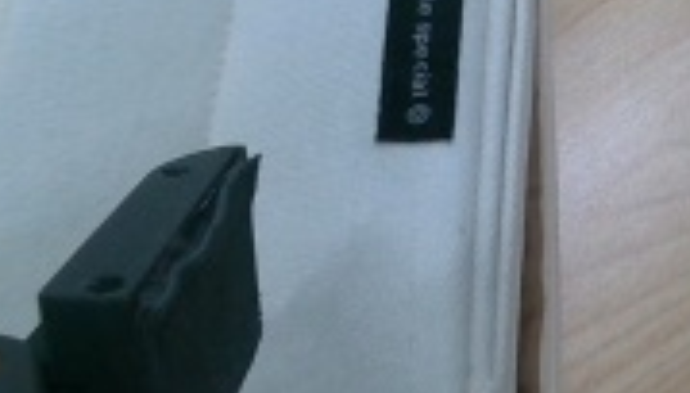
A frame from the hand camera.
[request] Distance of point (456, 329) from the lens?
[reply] Roughly 15.6 centimetres
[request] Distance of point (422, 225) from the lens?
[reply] Roughly 16.7 centimetres
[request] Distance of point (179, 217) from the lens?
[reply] Roughly 8.7 centimetres
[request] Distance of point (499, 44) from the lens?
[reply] Roughly 18.3 centimetres
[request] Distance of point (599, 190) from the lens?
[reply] Roughly 17.6 centimetres
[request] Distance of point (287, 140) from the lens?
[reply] Roughly 18.0 centimetres
